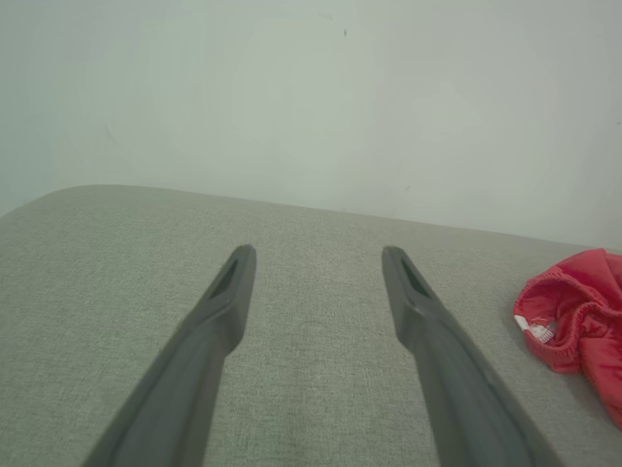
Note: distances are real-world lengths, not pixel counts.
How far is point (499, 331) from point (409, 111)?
44.3cm

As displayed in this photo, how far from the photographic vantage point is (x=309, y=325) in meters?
0.249

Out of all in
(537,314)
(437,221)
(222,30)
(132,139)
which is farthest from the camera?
(437,221)

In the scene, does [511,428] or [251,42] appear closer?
[511,428]

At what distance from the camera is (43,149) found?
59.4 cm

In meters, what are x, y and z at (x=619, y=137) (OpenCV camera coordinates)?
(0.621, -0.193, 0.619)

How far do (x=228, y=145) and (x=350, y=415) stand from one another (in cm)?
53.1

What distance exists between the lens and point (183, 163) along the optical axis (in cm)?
61.7

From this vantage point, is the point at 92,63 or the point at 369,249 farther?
the point at 92,63

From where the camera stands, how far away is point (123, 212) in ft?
1.232

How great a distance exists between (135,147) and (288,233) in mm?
416

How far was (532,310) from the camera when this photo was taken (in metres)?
0.284

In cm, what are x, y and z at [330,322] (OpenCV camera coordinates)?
(1.6, 7.3, 25.6)

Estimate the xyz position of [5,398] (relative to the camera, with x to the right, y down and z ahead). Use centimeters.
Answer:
(-18.3, 9.9, 17.2)

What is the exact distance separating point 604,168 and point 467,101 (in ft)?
1.141

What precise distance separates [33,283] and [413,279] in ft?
1.014

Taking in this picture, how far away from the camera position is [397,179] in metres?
0.645

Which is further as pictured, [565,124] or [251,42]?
[565,124]

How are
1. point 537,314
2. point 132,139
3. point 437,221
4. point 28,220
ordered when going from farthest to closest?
point 437,221, point 132,139, point 28,220, point 537,314

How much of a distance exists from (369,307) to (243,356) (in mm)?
117

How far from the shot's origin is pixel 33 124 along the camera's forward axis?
0.574 m

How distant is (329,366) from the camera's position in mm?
220

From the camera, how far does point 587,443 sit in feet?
0.655
